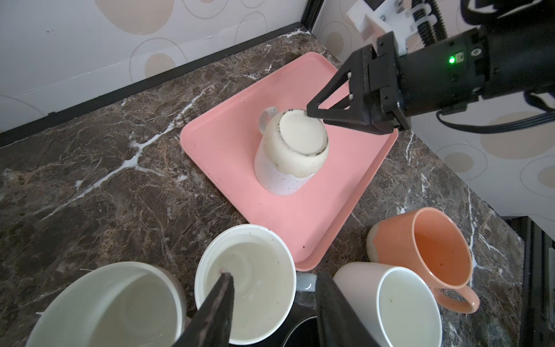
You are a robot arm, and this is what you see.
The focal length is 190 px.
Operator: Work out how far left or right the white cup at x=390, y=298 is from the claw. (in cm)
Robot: right by 16.1
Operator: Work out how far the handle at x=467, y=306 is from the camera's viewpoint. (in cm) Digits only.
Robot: 23.4
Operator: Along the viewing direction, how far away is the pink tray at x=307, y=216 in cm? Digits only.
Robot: 30.1
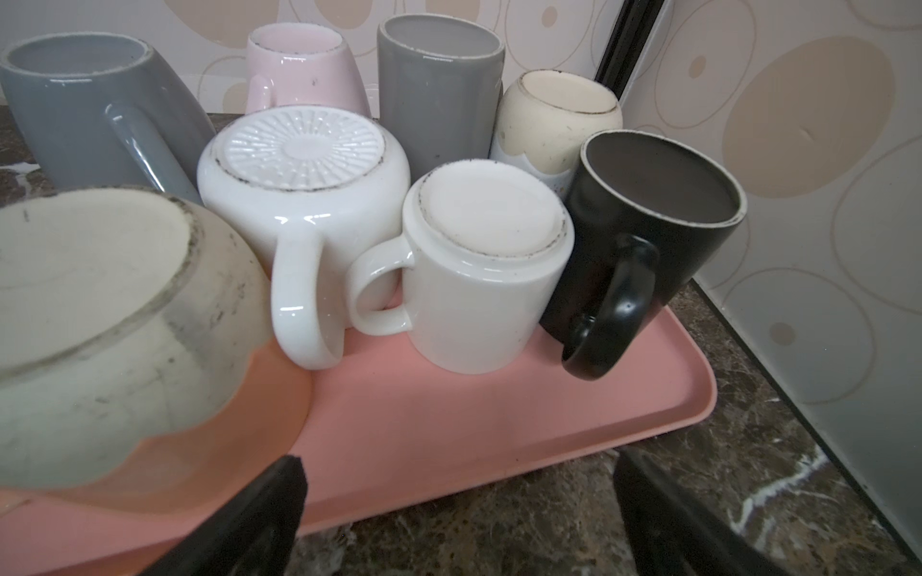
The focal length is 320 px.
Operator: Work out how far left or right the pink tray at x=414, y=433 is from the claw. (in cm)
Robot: left by 2.1
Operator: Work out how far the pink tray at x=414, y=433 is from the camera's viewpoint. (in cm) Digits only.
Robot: 16.1
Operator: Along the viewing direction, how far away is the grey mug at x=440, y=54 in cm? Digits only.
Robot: 17.2
